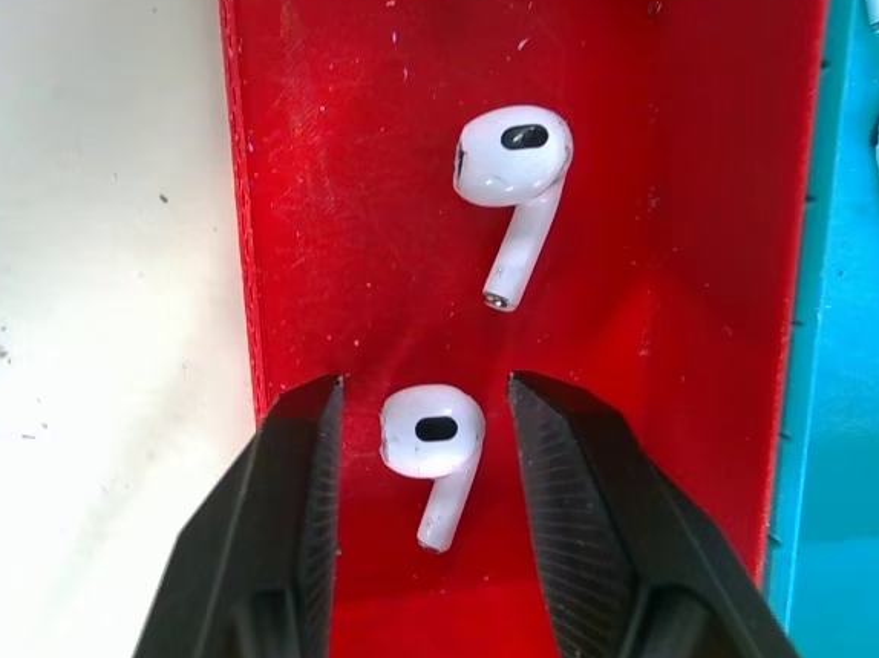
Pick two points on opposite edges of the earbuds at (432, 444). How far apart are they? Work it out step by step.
Physical span ≈ 3.3 cm
Edges: (432, 384), (432, 551)
Span in the image = 551 - 384 = 167 px
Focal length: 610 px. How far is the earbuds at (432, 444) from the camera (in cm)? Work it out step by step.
Distance = focal length × physical span / span in the image = 610 × 3.3 / 167 = 12.1 cm
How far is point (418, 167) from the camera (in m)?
0.113
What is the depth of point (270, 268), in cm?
11.3
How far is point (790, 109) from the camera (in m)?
0.082
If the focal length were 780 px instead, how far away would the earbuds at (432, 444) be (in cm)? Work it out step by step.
Distance = focal length × physical span / span in the image = 780 × 3.3 / 167 = 15.4 cm
